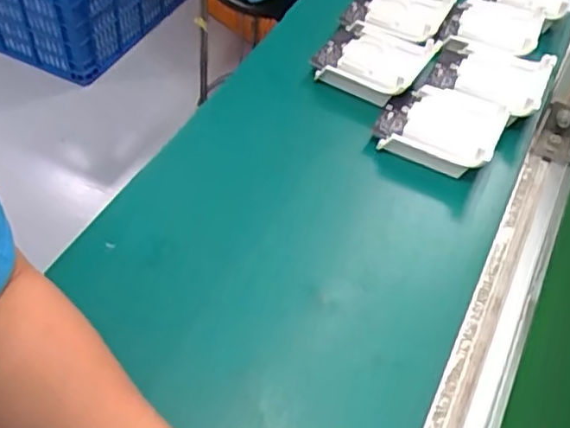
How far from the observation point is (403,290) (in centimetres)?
50.4

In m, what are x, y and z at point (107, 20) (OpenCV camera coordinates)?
(-0.524, -0.571, 1.874)

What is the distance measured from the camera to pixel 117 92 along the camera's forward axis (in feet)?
5.780

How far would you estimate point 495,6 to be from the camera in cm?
75.2

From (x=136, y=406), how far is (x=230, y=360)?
9.9cm

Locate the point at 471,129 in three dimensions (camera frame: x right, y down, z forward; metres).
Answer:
(0.173, -0.079, 0.595)

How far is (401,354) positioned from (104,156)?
148.7cm

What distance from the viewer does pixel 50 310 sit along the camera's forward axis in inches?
15.88

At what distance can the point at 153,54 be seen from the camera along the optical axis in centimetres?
165.1

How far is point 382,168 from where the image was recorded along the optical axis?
60.9 centimetres

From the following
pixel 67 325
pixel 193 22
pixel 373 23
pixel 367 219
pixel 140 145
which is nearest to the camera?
pixel 67 325

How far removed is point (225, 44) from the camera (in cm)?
206.0

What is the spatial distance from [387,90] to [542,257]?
0.214 meters

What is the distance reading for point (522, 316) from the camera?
51.3 centimetres

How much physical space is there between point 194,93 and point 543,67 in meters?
1.082

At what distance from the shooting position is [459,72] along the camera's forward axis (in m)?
0.669

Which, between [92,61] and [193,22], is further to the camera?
[92,61]

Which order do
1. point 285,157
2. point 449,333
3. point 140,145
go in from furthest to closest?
point 140,145 → point 285,157 → point 449,333

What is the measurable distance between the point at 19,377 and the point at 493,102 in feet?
1.592

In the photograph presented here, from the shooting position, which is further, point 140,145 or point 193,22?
point 140,145

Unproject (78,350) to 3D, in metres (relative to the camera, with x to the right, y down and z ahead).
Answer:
(-0.126, 0.083, 0.391)

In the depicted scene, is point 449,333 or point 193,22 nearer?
point 449,333

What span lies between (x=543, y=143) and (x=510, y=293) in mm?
187
